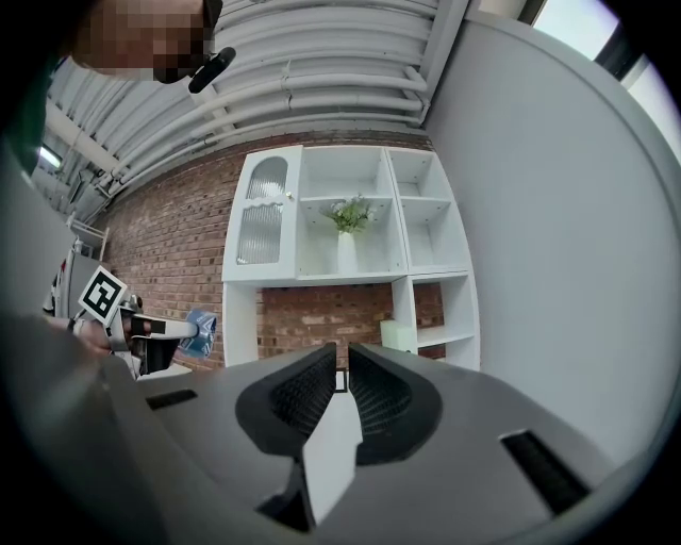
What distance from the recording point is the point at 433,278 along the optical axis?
582 mm

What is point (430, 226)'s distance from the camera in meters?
0.851

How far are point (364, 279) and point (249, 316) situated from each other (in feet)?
1.903

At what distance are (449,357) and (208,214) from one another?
183.6 cm

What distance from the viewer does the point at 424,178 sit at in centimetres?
84.6

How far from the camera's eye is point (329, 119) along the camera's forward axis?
1.148 meters

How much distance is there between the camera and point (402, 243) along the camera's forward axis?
59.7cm

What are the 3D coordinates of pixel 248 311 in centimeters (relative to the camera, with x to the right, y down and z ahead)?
(-45.3, 21.0, 70.0)

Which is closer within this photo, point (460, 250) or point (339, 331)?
point (460, 250)

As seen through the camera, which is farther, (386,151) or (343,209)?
(386,151)

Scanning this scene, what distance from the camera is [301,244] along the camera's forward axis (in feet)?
2.163

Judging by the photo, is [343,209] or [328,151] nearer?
[343,209]

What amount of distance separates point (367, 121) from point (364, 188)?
0.954 metres

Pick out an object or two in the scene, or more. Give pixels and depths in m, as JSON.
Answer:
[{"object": "tape", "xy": [200, 330], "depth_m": 0.226}]

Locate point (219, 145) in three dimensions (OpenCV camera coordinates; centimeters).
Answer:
(-127.4, -127.6, 118.4)

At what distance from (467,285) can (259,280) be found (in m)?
0.836

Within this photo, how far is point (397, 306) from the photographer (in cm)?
70.7

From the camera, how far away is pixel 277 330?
828 millimetres
